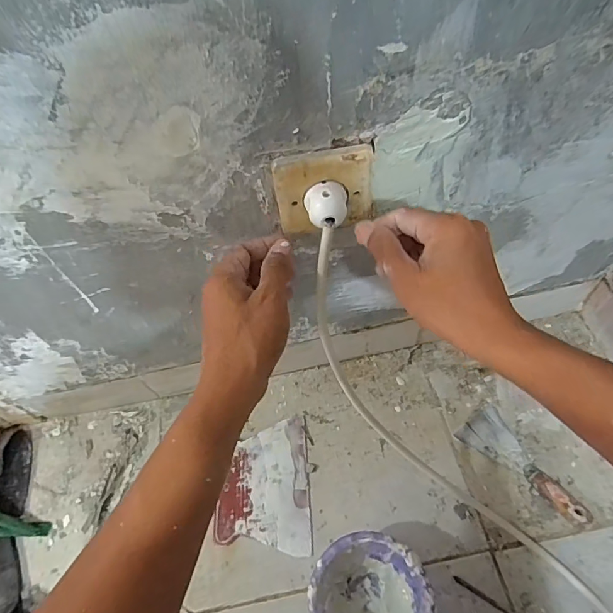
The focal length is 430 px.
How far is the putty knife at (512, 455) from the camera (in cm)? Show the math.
Edges: (463, 424), (593, 518)
True size across the line of sight: about 20.7 cm
Size in the image = sqrt((593 - 463)^2 + (518 - 424)^2) = 160 px
Distance from the camera = focal length * true size / size in the image = 430 * 20.7 / 160 = 55.6 cm
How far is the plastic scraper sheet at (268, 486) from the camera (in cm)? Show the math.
Edges: (295, 415), (295, 557)
True size across the line of sight: about 19.0 cm
Size in the image = 557 - 415 = 142 px
Distance from the camera = focal length * true size / size in the image = 430 * 19.0 / 142 = 57.5 cm
